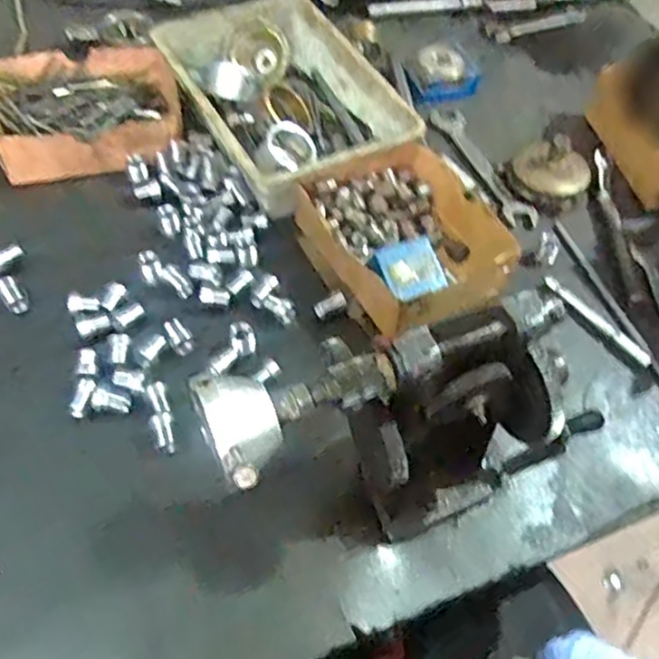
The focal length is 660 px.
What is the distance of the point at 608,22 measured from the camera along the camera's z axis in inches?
34.72

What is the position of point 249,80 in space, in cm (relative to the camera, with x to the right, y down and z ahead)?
(-7.8, -24.2, 63.5)

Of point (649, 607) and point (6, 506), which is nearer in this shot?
point (6, 506)

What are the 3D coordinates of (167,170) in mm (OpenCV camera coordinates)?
(-151, -148, 609)

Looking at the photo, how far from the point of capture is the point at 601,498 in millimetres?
483

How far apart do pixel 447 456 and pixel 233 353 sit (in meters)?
0.17

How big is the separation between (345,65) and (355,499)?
0.43m

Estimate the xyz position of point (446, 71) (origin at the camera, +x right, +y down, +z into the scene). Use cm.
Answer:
(12.9, -28.4, 72.1)

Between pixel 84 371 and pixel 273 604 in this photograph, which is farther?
pixel 84 371

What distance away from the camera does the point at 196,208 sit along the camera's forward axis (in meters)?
0.59

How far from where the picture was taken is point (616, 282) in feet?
1.93

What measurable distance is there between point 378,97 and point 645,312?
12.38 inches

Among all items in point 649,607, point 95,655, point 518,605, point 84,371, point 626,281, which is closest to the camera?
point 95,655

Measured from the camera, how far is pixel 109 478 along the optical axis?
1.465ft

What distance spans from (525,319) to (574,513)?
0.20 metres

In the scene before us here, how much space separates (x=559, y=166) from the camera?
640mm

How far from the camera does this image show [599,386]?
0.53 meters

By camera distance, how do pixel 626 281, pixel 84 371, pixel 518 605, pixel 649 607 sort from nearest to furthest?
pixel 84 371, pixel 518 605, pixel 626 281, pixel 649 607

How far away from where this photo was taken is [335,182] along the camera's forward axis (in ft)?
1.90

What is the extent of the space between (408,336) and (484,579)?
8.33 inches

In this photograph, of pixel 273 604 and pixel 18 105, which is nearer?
pixel 273 604

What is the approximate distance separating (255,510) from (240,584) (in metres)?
0.05

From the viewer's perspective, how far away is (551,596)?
0.54 m
